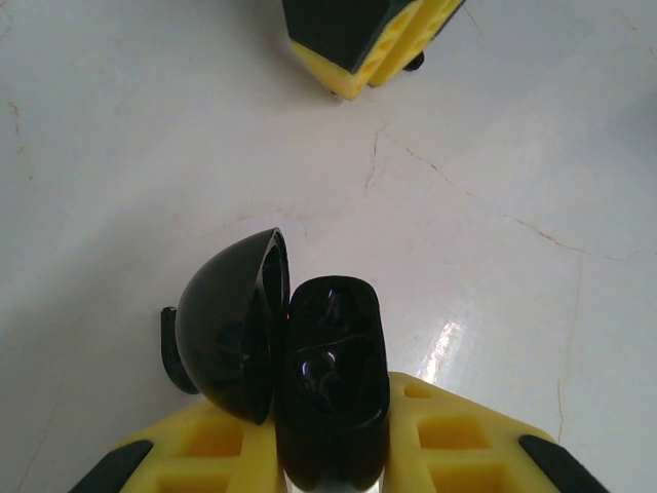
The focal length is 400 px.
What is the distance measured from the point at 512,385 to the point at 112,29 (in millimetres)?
247

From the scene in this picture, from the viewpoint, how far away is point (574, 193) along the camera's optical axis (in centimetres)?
24.3

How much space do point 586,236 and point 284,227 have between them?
0.589ft

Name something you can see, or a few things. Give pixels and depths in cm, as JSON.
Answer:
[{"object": "black charging case", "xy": [330, 384], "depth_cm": 7.4}]

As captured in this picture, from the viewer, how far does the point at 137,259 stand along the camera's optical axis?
0.503 ft

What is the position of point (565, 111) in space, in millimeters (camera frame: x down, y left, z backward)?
(-89, -158, -268)

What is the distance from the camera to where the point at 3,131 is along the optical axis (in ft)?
0.505

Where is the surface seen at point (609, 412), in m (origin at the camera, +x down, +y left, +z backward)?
(0.083, -0.138, -0.197)

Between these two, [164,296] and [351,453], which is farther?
[164,296]

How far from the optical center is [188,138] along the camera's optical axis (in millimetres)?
177

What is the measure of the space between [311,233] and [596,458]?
169mm

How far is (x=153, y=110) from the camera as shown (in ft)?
0.578

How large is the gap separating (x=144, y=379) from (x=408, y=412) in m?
0.108

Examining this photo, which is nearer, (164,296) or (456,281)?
(164,296)

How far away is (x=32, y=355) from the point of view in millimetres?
133

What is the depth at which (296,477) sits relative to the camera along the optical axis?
6.8 centimetres

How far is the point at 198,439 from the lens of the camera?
0.217 feet

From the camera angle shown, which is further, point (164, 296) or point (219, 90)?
point (219, 90)
